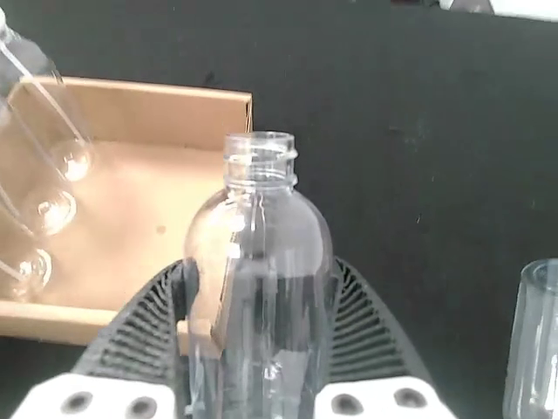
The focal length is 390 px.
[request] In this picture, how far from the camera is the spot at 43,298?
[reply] about 0.231 metres
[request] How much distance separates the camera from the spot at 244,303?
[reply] about 0.105 metres
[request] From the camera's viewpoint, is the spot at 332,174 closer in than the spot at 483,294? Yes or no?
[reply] no
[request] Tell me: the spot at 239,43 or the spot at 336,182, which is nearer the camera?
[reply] the spot at 336,182
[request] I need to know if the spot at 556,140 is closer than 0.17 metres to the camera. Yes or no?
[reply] no
